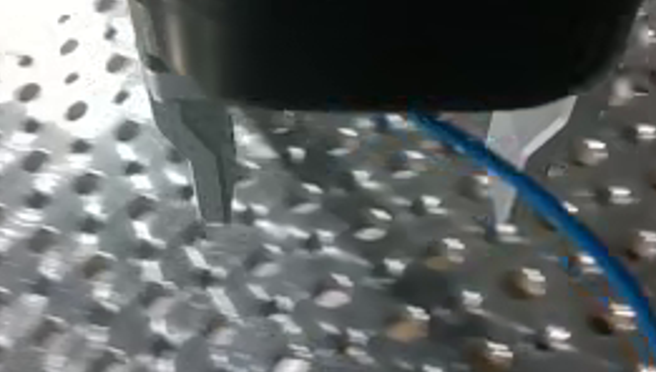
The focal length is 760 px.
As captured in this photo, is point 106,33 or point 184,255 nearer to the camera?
point 184,255

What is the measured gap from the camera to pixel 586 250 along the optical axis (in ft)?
0.59

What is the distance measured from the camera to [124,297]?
0.20 meters

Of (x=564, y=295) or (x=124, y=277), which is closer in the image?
(x=564, y=295)

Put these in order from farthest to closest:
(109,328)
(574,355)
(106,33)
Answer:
(106,33)
(109,328)
(574,355)

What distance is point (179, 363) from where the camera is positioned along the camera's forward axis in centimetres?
18.5

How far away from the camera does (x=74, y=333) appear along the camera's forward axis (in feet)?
0.63

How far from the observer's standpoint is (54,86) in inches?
9.44

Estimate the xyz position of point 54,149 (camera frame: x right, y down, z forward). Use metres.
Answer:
(-0.082, -0.011, 0.226)

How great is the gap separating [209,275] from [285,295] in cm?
2.1

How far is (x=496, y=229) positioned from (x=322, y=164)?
5.0 centimetres

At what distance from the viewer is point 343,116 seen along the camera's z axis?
215mm

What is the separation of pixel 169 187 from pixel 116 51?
58mm

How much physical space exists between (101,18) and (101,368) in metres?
0.12

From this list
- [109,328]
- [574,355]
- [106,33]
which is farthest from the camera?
[106,33]

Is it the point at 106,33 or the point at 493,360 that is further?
the point at 106,33

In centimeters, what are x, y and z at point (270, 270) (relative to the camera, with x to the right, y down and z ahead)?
(-1.5, 2.2, 19.4)

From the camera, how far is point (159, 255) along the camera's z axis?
0.20 metres

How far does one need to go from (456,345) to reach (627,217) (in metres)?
0.05

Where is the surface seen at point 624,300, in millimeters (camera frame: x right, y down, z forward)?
(67, 26, 176)

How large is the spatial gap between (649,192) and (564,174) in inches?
0.79

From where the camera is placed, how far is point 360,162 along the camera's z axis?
8.15 inches

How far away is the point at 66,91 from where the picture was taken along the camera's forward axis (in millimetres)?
238
